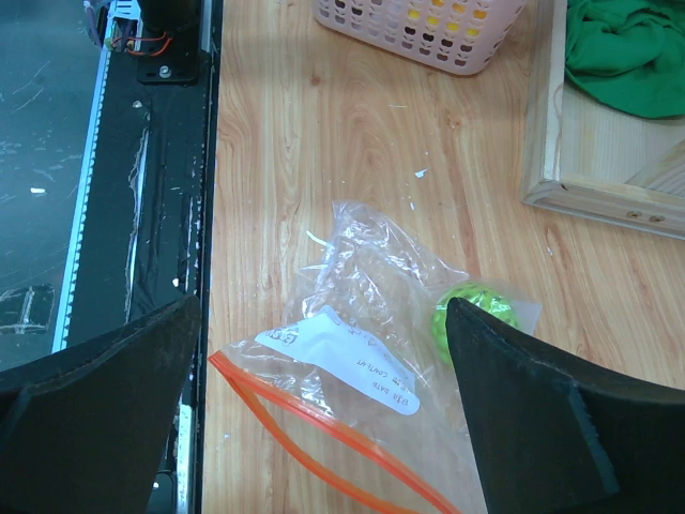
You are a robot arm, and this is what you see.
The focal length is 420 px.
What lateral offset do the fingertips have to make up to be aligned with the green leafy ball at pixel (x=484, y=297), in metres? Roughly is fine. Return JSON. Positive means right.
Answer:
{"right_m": 0.12}
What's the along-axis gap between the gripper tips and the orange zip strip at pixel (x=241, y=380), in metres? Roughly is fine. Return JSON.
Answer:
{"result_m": 0.04}
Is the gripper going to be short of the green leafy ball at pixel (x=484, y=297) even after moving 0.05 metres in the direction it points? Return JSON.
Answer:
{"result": true}
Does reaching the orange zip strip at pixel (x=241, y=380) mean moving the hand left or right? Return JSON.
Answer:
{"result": "left"}
